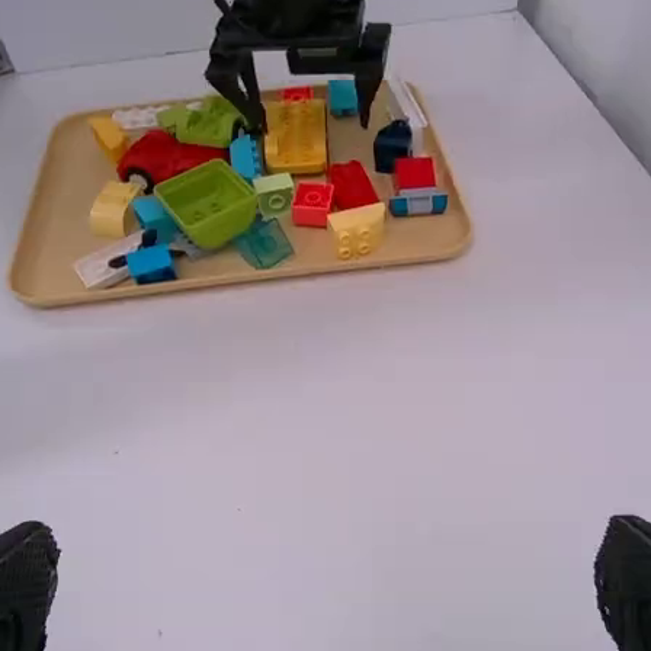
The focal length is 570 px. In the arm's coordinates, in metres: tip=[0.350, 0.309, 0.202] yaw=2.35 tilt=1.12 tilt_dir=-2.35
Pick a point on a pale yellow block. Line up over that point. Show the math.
Pale yellow block: pixel (356, 228)
Spot straight below the gripper: below the image
Gap right in the image ≈ 0.016 m
Gap up in the image ≈ 0.313 m
Image right, in the arm's axes = (cos(yaw), sin(yaw)) = (cos(2.35), sin(2.35)) = (-0.703, 0.711)
Image up, in the arm's axes = (-sin(yaw), cos(yaw)) = (-0.711, -0.703)
Move = gap right × image right + gap up × image up = 0.016 × (-0.703, 0.711) + 0.313 × (-0.711, -0.703) = (-0.234, -0.209) m
New position = tip + move = (0.350, 0.309) + (-0.234, -0.209) = (0.116, 0.100) m
Length of the move = √((-0.234)² + (-0.209)²) = 0.314 m
Lined up before the move (within 0.02 m)? 0.314 ≥ 0.02, so no
